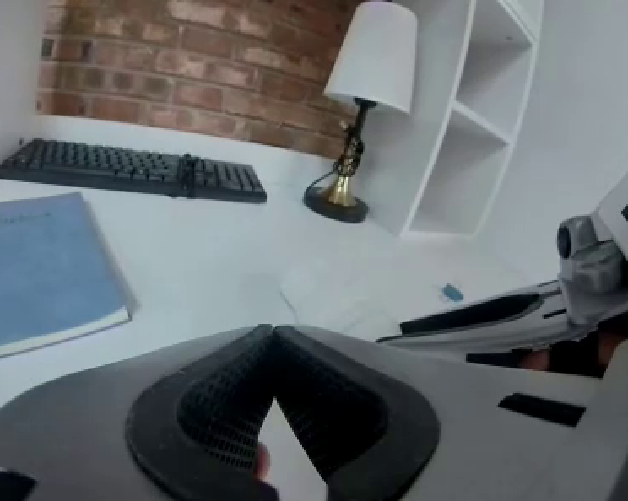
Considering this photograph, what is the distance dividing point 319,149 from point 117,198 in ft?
1.63

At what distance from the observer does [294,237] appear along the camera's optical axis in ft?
1.15

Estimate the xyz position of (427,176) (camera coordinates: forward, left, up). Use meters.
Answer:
(0.418, -0.198, 0.120)

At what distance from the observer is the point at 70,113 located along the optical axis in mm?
329

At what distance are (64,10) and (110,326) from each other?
61.5cm

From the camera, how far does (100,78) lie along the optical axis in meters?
0.32

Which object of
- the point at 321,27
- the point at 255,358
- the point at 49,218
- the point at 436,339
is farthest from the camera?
the point at 321,27

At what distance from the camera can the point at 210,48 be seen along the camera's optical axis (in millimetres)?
389

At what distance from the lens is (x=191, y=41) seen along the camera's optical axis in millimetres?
365

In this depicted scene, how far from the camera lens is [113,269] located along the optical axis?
0.18m

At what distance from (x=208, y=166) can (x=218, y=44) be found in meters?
0.28

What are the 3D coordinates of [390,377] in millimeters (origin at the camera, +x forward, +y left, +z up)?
(75, -23, -38)

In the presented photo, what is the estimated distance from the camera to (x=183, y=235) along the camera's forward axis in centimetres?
26.5

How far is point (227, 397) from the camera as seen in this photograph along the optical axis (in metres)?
0.08

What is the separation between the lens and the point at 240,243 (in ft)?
0.96

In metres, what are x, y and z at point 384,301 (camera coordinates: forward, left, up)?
(0.282, -0.076, -0.055)

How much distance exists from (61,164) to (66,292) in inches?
10.77

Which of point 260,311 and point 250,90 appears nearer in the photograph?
point 260,311

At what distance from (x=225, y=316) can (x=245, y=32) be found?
0.55 metres

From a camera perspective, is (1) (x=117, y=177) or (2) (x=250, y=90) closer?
(1) (x=117, y=177)

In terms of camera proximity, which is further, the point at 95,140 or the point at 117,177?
the point at 95,140

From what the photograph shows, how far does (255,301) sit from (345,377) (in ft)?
0.51

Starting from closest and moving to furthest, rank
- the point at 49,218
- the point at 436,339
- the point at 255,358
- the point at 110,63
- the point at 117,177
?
the point at 255,358
the point at 436,339
the point at 49,218
the point at 117,177
the point at 110,63
